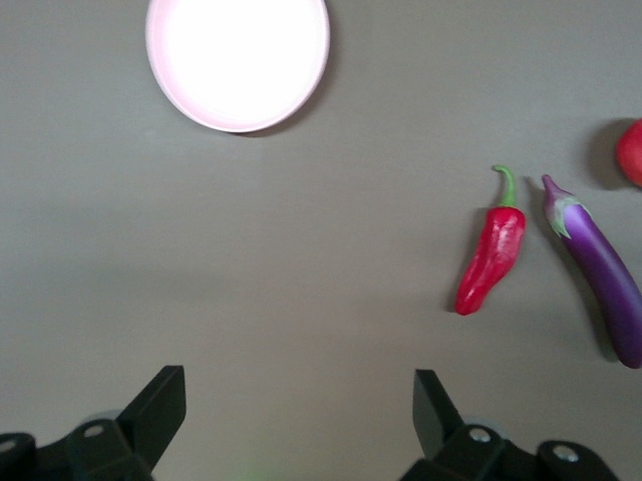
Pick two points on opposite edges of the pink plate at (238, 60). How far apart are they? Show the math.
True size ≈ 19.3 cm
Edges: (150, 66), (325, 66)
Apparent size = 325 − 150 = 175 px
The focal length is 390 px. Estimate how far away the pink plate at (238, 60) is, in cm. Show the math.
Distance = focal length × true size ÷ apparent size = 390 × 19.3 ÷ 175 = 43.0 cm
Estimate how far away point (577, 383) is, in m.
0.481
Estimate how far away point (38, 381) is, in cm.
54.5
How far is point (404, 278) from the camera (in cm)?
47.4
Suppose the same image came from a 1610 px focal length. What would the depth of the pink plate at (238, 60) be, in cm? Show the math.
Distance = focal length × true size ÷ apparent size = 1610 × 19.3 ÷ 175 = 177.6 cm
